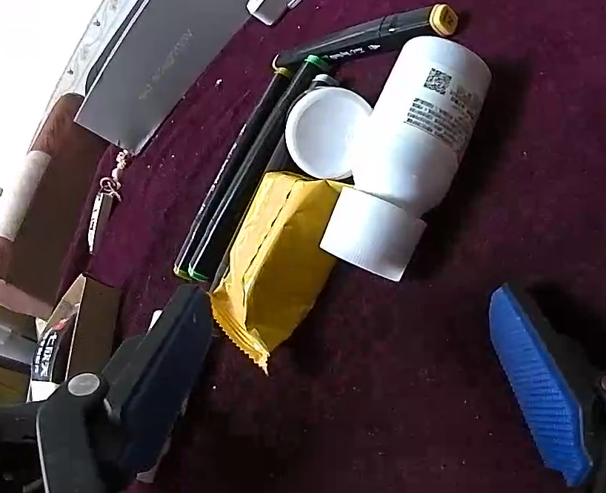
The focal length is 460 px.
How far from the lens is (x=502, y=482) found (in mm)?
98

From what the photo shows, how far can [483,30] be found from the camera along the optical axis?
0.160 meters

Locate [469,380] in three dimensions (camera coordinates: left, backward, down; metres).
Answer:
(-0.045, -0.119, 0.039)

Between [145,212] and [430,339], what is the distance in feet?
1.166

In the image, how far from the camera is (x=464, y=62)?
0.126 metres

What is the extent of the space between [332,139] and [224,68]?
0.292 metres

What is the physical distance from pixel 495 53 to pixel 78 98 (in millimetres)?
2079

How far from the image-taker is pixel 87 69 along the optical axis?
1.750 meters

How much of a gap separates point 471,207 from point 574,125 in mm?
42

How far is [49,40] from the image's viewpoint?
161.5 cm

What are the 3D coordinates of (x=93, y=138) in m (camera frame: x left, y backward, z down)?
(0.908, -1.776, -0.430)

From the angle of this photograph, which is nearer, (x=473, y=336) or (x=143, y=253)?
(x=473, y=336)

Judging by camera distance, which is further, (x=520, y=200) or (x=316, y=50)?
(x=316, y=50)

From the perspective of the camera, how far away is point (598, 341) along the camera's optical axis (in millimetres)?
93

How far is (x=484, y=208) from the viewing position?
0.441 ft

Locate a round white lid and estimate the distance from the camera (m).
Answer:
[327, 133], 0.164 m

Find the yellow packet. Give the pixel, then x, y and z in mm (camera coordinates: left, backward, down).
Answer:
(275, 267), at (10, -171, 8)

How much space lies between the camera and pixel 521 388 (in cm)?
8.9
